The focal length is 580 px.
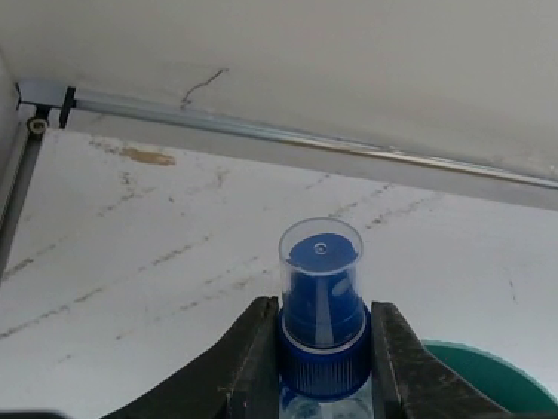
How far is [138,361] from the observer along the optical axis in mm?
302

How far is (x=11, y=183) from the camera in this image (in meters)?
0.356

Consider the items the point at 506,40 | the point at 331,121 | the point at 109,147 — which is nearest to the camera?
the point at 506,40

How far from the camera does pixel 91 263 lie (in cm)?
32.3

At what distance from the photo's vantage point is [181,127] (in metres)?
0.389

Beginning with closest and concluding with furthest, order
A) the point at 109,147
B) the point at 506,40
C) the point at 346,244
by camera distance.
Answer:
1. the point at 346,244
2. the point at 506,40
3. the point at 109,147

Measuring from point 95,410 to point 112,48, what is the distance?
205 mm

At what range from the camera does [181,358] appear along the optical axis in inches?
12.04

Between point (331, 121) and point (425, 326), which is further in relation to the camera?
point (331, 121)

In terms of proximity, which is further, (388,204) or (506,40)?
(388,204)

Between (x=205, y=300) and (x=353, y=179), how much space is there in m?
0.127

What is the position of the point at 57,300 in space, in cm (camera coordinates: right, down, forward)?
(-11.3, 4.7, 31.0)

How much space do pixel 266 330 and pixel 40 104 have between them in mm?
325

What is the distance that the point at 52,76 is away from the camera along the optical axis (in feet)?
1.276

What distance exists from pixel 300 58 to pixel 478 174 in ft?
0.521

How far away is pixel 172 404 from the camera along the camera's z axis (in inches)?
3.24

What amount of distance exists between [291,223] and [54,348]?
0.476 ft

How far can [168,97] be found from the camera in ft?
1.291

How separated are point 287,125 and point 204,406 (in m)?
0.333

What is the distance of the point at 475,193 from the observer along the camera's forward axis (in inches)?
15.68

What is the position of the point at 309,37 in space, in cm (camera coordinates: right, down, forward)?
(1.8, -9.6, 33.4)

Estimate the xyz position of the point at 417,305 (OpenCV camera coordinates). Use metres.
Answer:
(0.084, 0.058, 0.343)
